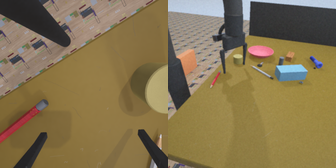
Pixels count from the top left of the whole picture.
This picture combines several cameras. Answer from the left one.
the pencil located at (x=15, y=126) or the surface at (x=109, y=2) nearer to camera
Answer: That would be the pencil located at (x=15, y=126).
Which is farther out, the surface at (x=84, y=103) or the cylinder located at (x=164, y=86)?
Answer: The surface at (x=84, y=103) lies farther out.
Please compare the surface at (x=60, y=125) and the surface at (x=12, y=82) and say which is nearer to the camera.
Answer: Looks like the surface at (x=60, y=125).
Estimate how far from the lens the surface at (x=110, y=14) is. (in millimeters)
Answer: 727 mm or so.
If I drew a straight line from the pencil located at (x=15, y=126) to the cylinder located at (x=164, y=86), how long would it be in millimeters?
Answer: About 159 mm, straight-line.
what is distance of the surface at (x=114, y=13) to the camera
(in millimeters)
Answer: That's 724 mm.
Estimate the distance that separates the surface at (x=84, y=103) and the surface at (x=60, y=125). (in millimeters)
Answer: Somewhere around 43 mm.
